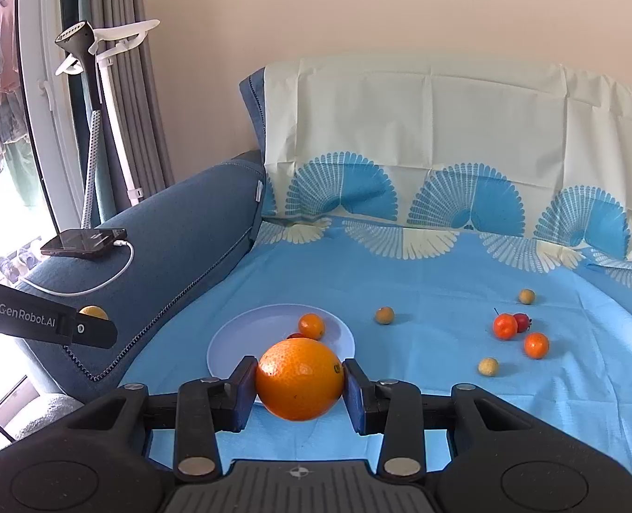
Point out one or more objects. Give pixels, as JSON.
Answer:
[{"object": "blue cloth", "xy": [444, 391]}]

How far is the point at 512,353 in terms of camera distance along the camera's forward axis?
1.367 ft

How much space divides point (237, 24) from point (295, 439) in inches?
40.21

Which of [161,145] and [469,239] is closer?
[469,239]

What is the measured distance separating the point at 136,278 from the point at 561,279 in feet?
2.38

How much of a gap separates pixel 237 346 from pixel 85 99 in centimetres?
86.7

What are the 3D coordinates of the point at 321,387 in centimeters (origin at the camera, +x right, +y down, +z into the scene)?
(0.2, 4.5, 11.5)

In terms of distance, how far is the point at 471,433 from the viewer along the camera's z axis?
0.213 ft

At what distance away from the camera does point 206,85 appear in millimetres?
963

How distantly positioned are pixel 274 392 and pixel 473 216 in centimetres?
70.0

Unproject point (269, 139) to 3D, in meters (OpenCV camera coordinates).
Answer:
(-0.109, -0.280, 0.796)

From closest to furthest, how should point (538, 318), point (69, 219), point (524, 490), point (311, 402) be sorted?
point (524, 490) → point (311, 402) → point (538, 318) → point (69, 219)

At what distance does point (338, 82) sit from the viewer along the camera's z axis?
0.71 meters

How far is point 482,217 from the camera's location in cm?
69.6

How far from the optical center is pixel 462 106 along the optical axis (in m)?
0.65

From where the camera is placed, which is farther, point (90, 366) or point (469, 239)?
point (469, 239)

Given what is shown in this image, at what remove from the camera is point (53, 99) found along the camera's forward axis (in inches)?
31.99

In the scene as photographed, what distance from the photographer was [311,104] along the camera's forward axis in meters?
0.74
